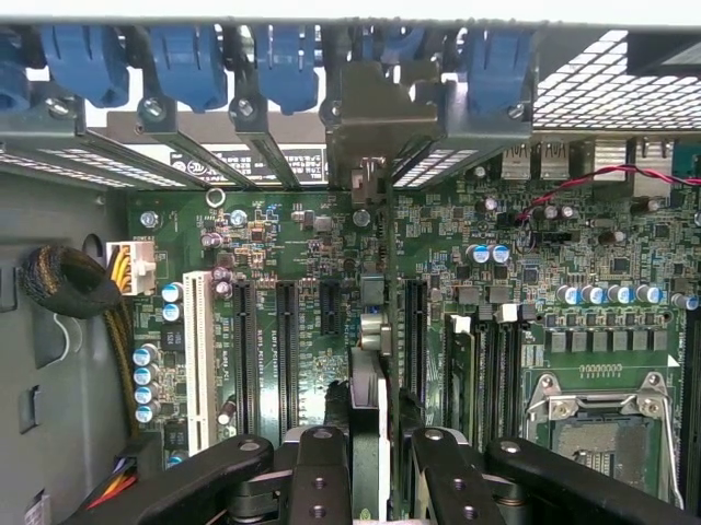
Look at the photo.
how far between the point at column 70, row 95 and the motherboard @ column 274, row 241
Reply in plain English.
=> The direct distance between the point at column 70, row 95 and the motherboard @ column 274, row 241 works out to 0.119 m.
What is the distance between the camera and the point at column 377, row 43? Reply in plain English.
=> From where the picture was taken, the point at column 377, row 43 is about 0.088 m away.
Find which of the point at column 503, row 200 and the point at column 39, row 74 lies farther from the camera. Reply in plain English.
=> Between the point at column 503, row 200 and the point at column 39, row 74, the object deeper in the scene is the point at column 503, row 200.
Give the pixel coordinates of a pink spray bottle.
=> I don't see a pink spray bottle.
